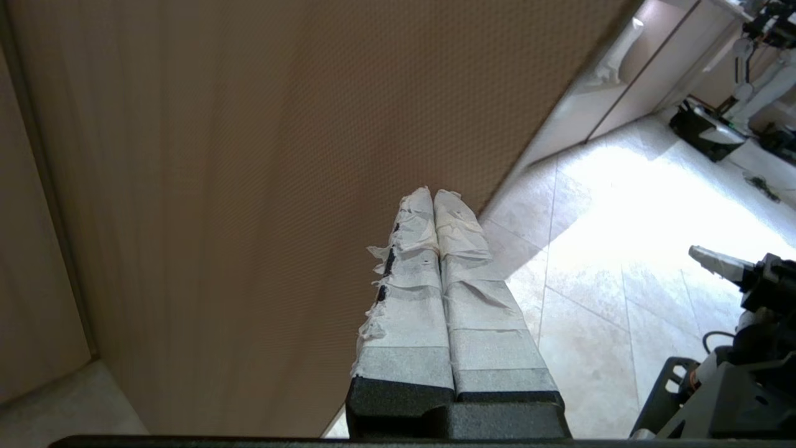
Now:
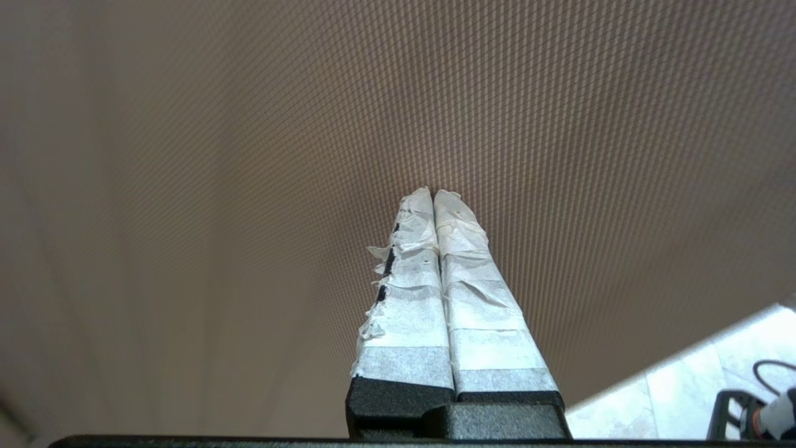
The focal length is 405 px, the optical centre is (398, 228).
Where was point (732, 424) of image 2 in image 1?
[673, 380]
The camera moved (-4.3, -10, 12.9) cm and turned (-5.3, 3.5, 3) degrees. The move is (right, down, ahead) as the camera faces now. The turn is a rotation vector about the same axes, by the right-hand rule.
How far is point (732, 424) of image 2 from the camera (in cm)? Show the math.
Match in image 1: (673, 380)
Lens distortion: small
With the camera's turn undone = (673, 380) rotated by (5.3, -3.5, -3) degrees = (637, 321)
Parallax in y = 321 - 424 = -103 px
Pixels from centre = 321 - 228 = 93 px
Depth = (focal length * move down - pixels from centre * move ahead) / parallax = (405 * (-10) - 93 * 12.9) / (-103) = (-4050 - 1199.7) / (-103) = -5249.7 / (-103) = 51.0 cm
